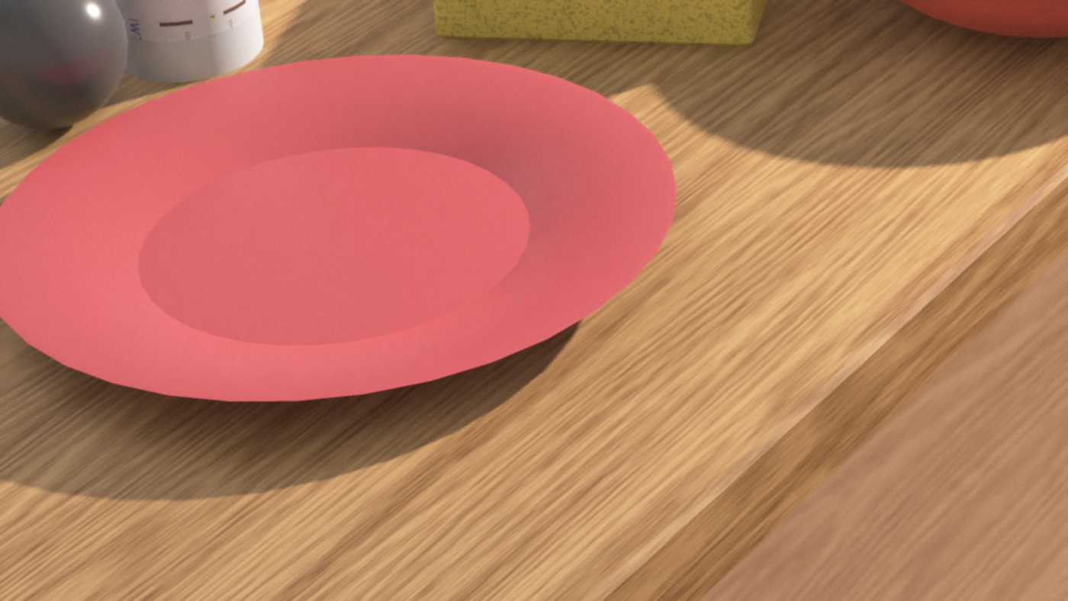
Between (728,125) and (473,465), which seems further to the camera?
(728,125)

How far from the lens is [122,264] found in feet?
2.649

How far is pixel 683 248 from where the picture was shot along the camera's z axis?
80.1 centimetres

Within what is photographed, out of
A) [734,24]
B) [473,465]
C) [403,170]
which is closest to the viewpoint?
[473,465]

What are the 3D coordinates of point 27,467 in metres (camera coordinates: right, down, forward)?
(-0.134, 0.044, 0.730)

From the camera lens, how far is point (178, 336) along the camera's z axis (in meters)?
0.766

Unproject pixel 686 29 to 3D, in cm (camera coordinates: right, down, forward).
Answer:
(5.0, -8.9, 90.9)

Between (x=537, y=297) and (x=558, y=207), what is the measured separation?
0.188 feet

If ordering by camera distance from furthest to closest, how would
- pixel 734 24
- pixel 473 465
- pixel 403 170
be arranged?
1. pixel 734 24
2. pixel 403 170
3. pixel 473 465

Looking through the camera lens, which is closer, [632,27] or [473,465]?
[473,465]

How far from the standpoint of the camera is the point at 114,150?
2.804 ft

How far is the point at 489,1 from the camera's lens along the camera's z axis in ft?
3.017

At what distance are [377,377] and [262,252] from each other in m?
0.096

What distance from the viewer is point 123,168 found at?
0.847 metres

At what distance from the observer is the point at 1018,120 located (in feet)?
2.794

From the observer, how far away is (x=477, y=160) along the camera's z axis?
847 mm

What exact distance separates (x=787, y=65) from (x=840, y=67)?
0.017 meters

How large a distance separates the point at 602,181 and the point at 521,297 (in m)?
0.066

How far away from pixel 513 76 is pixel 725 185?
0.085m

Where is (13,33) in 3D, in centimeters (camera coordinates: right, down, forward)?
(-16.3, -8.3, 86.3)

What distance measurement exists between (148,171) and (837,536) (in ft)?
3.054

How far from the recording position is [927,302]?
76.8 centimetres

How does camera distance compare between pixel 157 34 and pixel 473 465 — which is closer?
pixel 473 465
